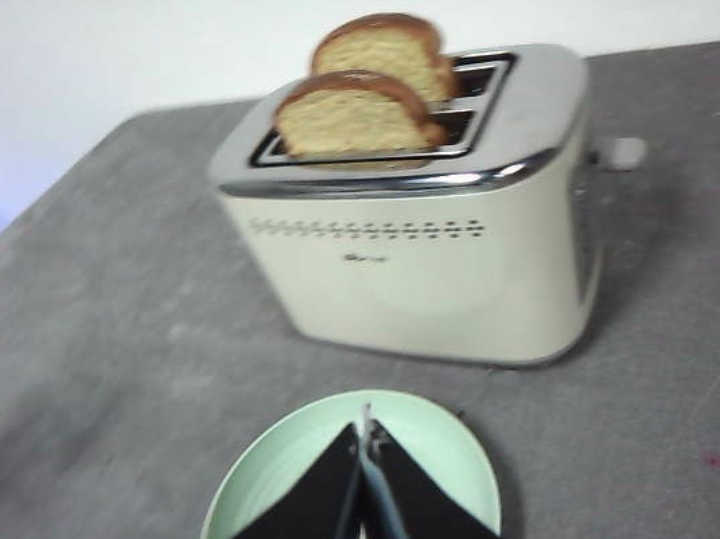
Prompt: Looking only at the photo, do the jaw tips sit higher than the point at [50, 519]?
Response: yes

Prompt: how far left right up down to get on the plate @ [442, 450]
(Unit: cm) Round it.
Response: right by 5, down by 16

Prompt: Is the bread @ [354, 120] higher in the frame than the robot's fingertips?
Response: yes

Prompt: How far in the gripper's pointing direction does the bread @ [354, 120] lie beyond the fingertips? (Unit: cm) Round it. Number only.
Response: 27

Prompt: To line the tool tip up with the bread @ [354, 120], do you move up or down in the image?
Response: up

